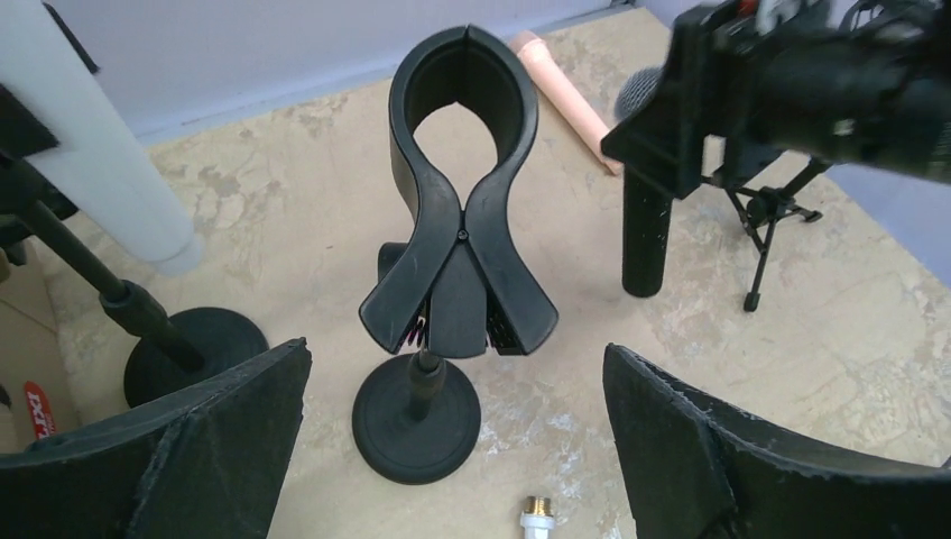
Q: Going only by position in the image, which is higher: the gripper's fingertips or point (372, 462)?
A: The gripper's fingertips.
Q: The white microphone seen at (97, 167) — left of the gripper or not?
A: Yes.
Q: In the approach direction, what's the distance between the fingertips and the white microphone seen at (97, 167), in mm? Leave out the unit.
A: 64
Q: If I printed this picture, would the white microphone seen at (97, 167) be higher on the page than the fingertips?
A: Yes.
